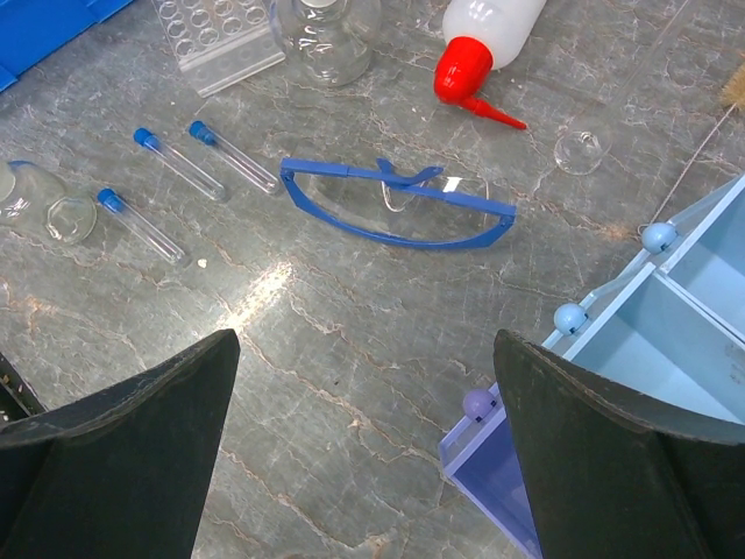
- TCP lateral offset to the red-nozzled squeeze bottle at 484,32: 79 millimeters right
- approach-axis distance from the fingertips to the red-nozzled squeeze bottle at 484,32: 237 millimeters
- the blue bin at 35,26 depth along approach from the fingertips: 296 millimeters
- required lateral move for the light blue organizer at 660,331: right
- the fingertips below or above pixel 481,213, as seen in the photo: below
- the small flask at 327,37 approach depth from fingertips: 248 millimeters
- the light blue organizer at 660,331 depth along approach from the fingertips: 70 millimeters
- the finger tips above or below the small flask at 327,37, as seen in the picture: below
